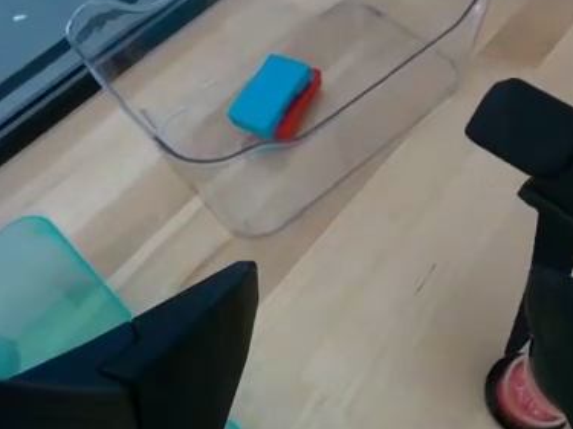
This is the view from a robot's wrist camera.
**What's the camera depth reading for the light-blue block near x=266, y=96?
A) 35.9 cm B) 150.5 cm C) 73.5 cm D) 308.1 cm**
A) 35.9 cm

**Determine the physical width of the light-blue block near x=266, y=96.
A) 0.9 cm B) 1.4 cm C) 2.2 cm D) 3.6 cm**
D) 3.6 cm

